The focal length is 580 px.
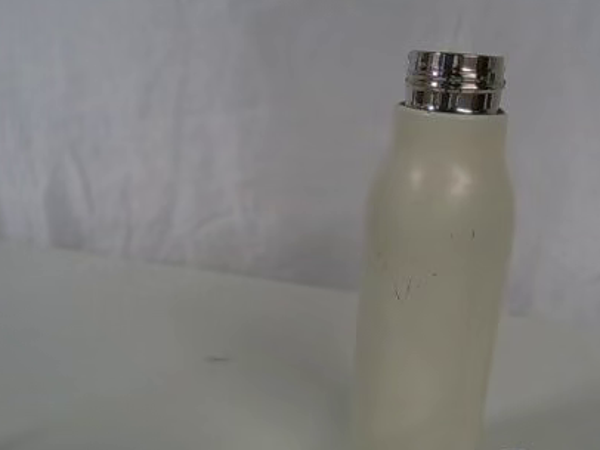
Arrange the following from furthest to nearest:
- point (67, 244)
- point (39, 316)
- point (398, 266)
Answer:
1. point (67, 244)
2. point (39, 316)
3. point (398, 266)

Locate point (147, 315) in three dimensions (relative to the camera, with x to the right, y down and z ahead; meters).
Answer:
(-0.131, 0.079, 0.514)

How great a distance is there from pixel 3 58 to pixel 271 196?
0.335 metres

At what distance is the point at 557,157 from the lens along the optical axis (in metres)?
0.535

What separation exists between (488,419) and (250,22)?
1.415 ft

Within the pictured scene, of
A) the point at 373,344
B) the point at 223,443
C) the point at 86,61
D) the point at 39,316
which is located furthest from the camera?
the point at 86,61

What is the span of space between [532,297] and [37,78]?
0.585 m

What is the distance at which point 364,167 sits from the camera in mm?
592

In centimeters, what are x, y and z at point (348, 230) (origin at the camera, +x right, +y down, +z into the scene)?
(5.2, 0.7, 61.7)

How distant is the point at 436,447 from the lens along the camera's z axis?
0.840 feet

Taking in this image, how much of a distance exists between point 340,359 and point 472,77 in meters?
0.274

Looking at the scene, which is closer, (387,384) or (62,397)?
(387,384)

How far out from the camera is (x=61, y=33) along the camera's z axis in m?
0.666

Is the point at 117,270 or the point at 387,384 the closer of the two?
the point at 387,384

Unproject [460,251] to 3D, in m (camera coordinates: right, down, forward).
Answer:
(0.063, 0.010, 0.226)

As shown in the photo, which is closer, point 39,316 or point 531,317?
point 39,316

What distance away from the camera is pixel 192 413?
375 mm

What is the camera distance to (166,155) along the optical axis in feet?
2.180

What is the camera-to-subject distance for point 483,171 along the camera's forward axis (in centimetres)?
22.5

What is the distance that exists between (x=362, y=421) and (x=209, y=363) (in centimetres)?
19.0

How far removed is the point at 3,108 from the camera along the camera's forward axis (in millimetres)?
711

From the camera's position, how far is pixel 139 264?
2.052ft

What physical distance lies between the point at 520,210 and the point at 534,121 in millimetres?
85
